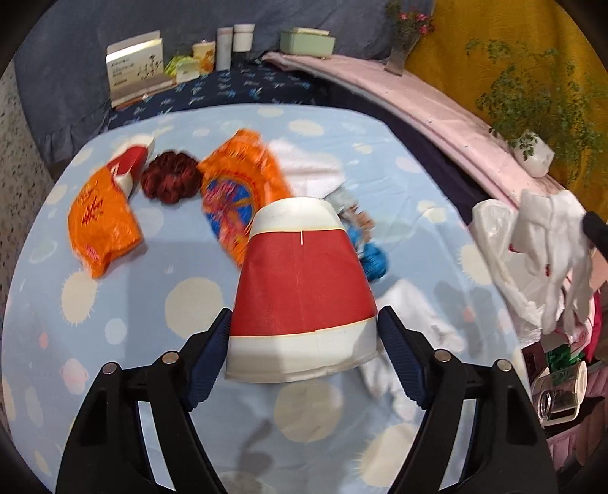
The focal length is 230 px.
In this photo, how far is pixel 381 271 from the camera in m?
0.19

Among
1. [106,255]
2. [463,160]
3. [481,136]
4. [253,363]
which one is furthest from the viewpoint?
[481,136]

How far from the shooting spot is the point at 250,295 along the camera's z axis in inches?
3.92

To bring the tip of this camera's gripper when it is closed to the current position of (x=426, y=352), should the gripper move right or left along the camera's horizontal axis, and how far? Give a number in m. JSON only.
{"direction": "right", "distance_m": 0.045}

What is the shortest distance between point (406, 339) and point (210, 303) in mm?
149

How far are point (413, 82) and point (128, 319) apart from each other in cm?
126.7

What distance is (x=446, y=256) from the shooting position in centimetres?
23.8

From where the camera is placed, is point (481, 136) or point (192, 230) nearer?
point (192, 230)

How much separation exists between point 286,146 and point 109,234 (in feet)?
0.63

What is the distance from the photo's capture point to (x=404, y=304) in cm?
18.3

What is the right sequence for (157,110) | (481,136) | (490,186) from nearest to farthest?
(490,186), (157,110), (481,136)

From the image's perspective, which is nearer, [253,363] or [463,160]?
[253,363]

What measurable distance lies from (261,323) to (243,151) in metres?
0.15

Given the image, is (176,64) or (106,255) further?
(176,64)

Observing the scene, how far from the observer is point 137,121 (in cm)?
39.1

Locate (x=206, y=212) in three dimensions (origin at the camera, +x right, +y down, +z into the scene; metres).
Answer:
(-0.099, -0.034, 0.219)

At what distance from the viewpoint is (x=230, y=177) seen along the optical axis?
0.642ft

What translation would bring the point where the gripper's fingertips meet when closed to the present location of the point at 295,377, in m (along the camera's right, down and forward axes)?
(-0.004, 0.018, -0.046)

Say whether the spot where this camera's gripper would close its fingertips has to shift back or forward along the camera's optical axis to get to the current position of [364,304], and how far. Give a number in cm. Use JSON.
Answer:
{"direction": "back", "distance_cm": 2.5}

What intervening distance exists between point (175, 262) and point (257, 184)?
10.1 cm

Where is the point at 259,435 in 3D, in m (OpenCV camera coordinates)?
(-0.032, 0.131, 0.121)

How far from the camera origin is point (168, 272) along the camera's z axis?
181 millimetres

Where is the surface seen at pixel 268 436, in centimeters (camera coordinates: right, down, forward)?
(-2.5, 13.1, 12.1)

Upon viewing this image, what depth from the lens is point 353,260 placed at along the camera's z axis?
0.382 feet

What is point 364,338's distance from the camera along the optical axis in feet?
0.32

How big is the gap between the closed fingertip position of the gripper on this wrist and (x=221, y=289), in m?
0.09

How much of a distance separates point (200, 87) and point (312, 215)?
0.70 m
